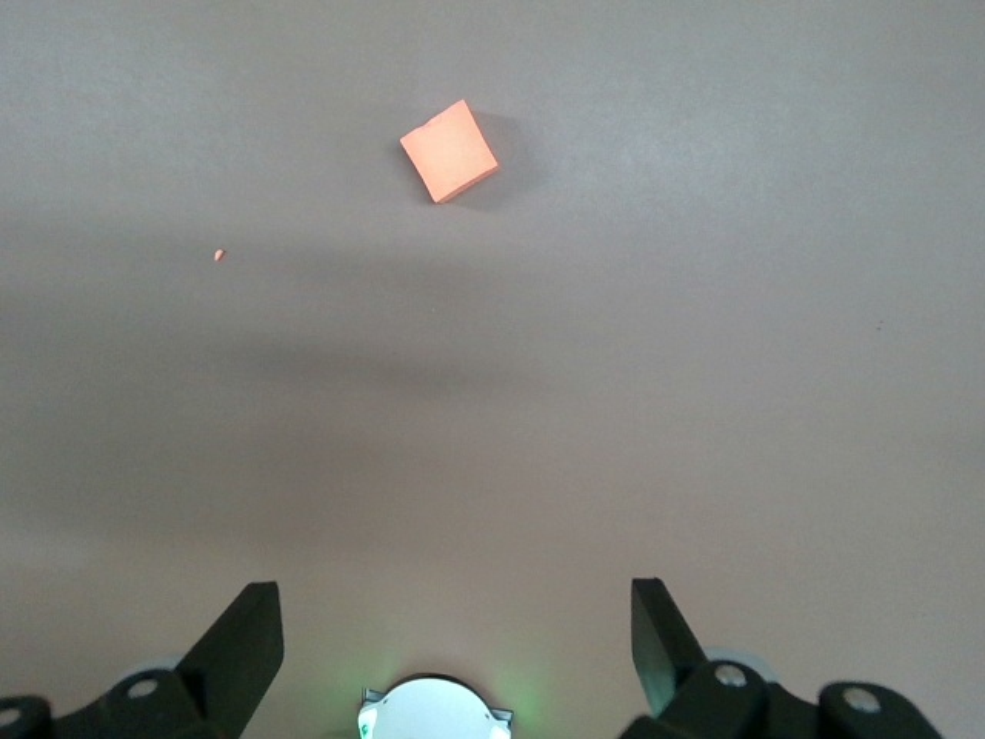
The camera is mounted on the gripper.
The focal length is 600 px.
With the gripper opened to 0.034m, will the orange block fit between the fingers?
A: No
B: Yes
A
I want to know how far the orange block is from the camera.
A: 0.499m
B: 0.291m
A
